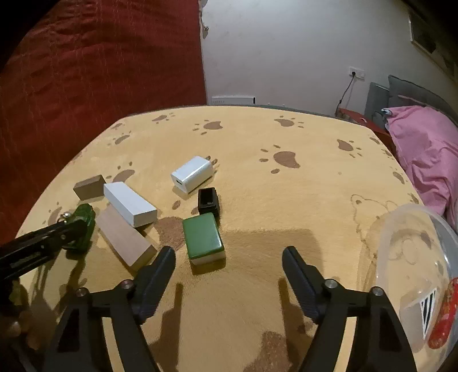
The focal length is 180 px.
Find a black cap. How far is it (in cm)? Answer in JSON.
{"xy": [209, 200], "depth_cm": 16.3}
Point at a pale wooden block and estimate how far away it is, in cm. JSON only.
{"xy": [124, 239], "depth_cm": 14.5}
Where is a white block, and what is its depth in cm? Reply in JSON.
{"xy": [128, 204], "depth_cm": 16.2}
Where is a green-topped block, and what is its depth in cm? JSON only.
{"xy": [203, 236], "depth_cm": 14.0}
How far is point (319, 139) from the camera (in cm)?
27.7
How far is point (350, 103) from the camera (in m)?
1.157
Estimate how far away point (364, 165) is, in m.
0.227
